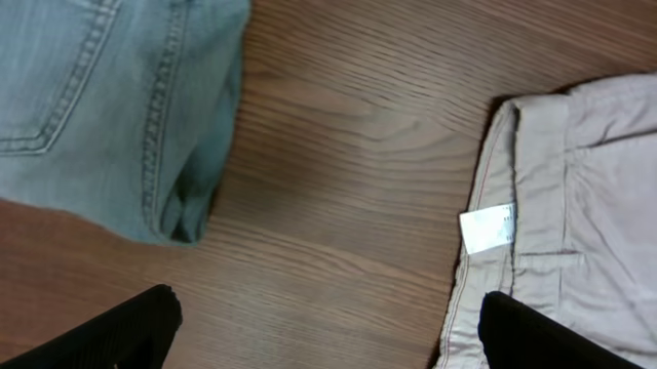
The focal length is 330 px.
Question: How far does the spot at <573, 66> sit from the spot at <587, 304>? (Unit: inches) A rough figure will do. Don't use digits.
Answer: nine inches

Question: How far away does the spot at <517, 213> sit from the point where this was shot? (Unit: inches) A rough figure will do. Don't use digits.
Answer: eleven inches

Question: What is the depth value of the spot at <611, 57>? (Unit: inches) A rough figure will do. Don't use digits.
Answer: ten inches

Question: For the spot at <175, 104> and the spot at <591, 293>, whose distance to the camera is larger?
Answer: the spot at <591, 293>

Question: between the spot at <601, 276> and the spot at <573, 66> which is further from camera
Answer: the spot at <601, 276>

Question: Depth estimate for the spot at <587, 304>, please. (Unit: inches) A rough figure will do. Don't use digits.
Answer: twelve inches

